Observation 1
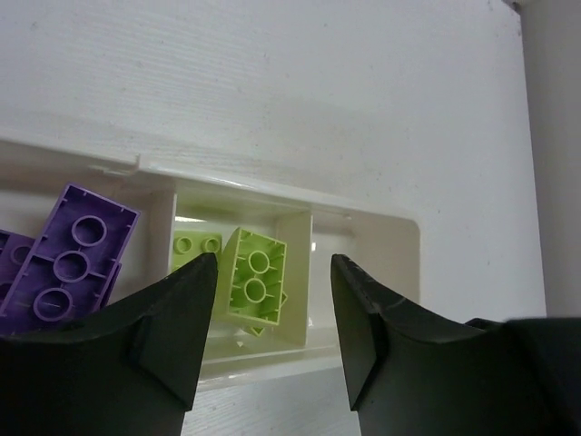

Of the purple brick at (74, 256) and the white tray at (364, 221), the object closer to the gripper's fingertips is the purple brick.
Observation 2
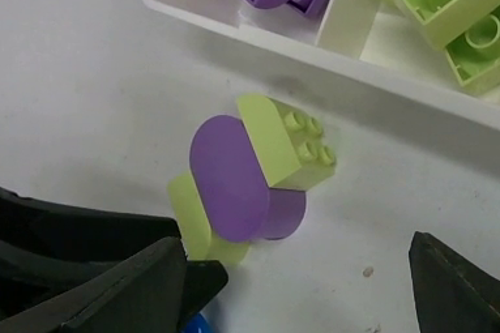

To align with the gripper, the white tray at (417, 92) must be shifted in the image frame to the left.
